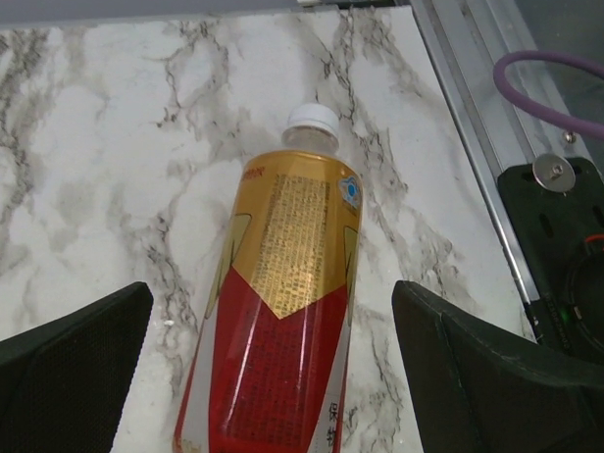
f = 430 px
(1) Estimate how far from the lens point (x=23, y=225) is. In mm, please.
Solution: 236 millimetres
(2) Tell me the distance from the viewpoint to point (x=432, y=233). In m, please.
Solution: 0.268 metres
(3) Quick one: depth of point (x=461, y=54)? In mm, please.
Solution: 324 millimetres
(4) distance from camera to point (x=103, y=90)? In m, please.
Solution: 0.275 metres
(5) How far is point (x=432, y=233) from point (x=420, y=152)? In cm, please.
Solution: 5.8 centimetres
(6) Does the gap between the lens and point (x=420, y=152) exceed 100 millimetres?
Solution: yes
